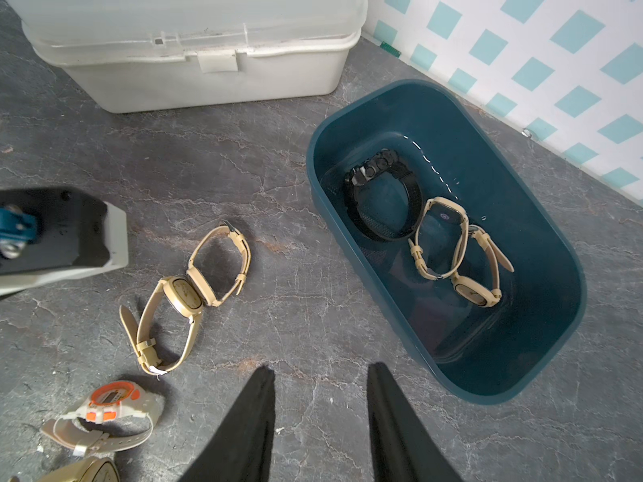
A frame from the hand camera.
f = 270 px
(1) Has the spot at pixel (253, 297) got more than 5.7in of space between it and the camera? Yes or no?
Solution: yes
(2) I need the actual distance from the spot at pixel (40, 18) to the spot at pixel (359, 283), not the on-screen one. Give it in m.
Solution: 0.311m
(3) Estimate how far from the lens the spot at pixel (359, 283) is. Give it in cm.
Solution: 26.6cm
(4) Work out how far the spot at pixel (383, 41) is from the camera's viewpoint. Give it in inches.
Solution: 14.5in
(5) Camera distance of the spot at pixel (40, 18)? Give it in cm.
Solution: 18.5cm
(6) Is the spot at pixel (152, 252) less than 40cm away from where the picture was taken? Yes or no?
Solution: yes
